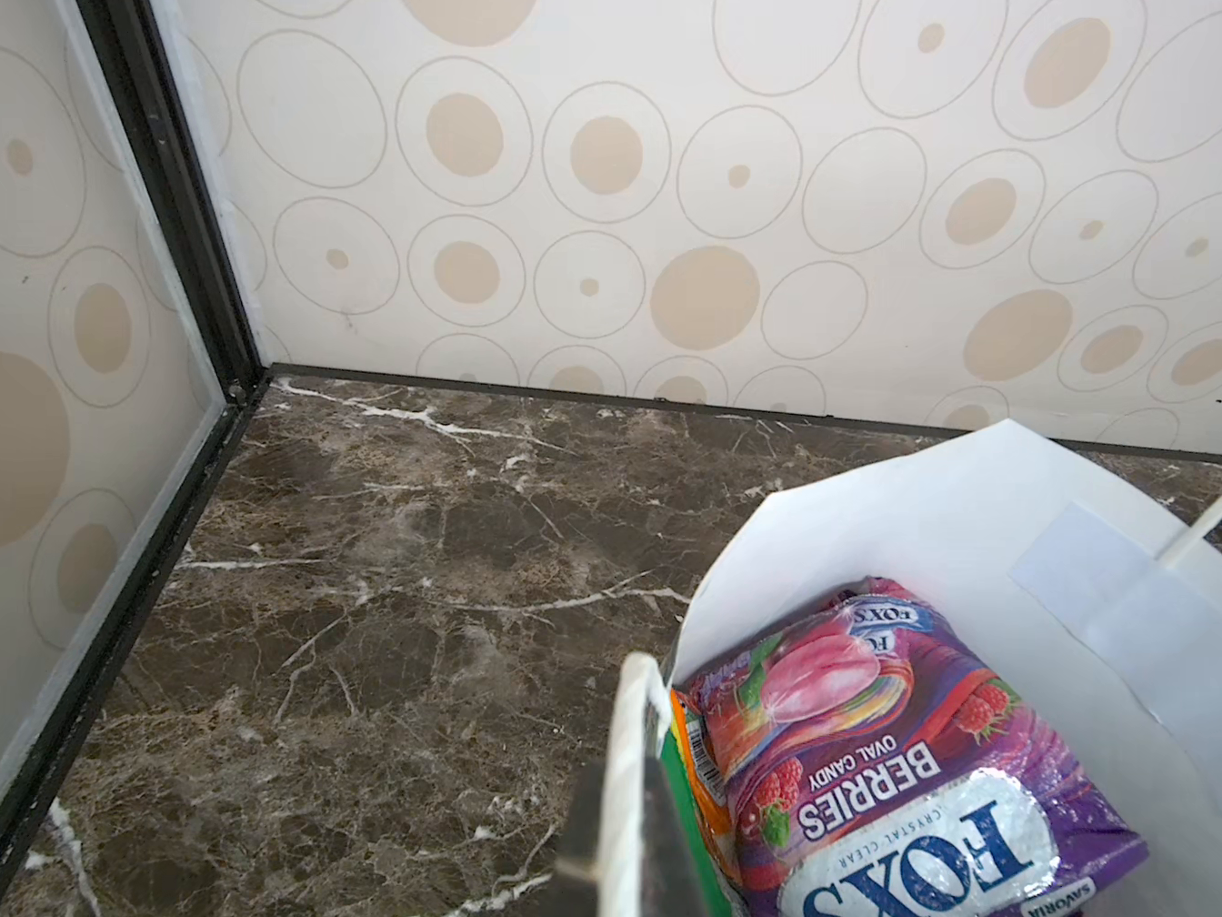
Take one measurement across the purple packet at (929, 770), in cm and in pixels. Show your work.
Physical span ≈ 12.0 cm
Opposite edges: (742, 883), (1031, 710)
Span in pixels = √((1031 - 742)² + (883 - 710)²) = 337 px
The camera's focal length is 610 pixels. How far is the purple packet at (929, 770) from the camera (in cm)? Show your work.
Depth = focal length × physical span / span in pixels = 610 × 12.0 / 337 = 21.7 cm
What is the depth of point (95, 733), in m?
0.349
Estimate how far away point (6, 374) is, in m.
0.352
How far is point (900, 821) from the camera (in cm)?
20.8
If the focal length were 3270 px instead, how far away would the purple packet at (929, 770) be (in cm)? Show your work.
Depth = focal length × physical span / span in pixels = 3270 × 12.0 / 337 = 116.4 cm
